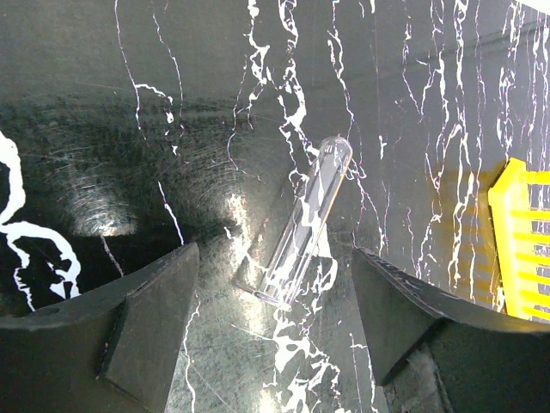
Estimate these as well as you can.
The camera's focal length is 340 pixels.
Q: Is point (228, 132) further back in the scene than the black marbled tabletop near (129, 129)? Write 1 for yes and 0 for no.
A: 1
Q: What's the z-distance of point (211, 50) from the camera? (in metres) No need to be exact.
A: 0.15 m
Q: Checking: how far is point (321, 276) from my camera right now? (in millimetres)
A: 210 mm
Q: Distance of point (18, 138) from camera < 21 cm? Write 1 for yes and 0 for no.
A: 1
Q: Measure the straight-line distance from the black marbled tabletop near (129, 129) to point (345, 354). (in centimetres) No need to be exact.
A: 20 cm
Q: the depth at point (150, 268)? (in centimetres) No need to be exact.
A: 11 cm
